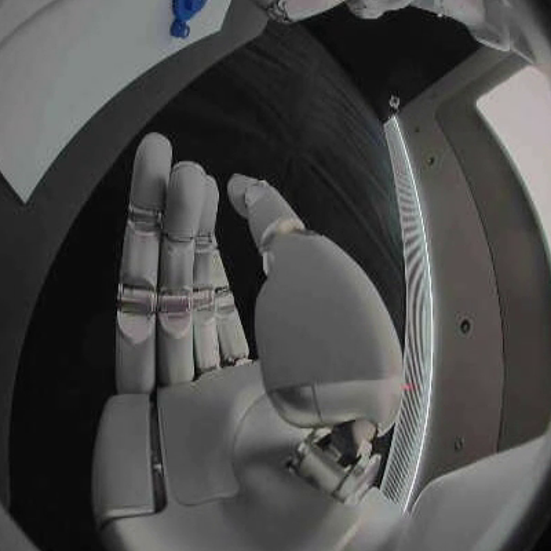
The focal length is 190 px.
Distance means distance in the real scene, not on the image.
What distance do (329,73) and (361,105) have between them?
0.618 metres

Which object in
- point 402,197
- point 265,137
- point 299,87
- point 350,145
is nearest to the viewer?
point 265,137

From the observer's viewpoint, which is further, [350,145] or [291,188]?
[350,145]

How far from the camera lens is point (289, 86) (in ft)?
3.202

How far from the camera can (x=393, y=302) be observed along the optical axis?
1220 millimetres

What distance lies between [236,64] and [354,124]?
1.253m

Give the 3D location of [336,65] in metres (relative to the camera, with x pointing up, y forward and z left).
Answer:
(2.178, 1.759, -0.903)

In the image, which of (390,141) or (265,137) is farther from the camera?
(390,141)

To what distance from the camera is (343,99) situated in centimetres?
149.8

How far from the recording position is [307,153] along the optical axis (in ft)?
3.003

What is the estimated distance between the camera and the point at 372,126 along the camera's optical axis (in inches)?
74.18

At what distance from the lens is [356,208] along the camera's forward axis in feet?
3.637

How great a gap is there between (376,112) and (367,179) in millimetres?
1972

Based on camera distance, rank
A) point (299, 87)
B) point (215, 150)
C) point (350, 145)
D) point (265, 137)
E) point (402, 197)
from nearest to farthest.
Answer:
point (215, 150)
point (265, 137)
point (299, 87)
point (350, 145)
point (402, 197)

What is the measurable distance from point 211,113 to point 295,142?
0.457 meters

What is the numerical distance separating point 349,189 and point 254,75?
0.811m

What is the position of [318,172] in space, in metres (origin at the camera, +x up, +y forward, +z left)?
(0.444, 0.939, -0.247)

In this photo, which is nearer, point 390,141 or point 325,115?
point 325,115

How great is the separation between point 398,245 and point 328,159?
38.74 inches

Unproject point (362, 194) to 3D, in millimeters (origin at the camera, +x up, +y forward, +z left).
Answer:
(449, 1213, -642)

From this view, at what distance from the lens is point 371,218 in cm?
122.0

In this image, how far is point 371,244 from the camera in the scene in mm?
1144

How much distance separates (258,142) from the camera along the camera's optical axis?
0.725 meters
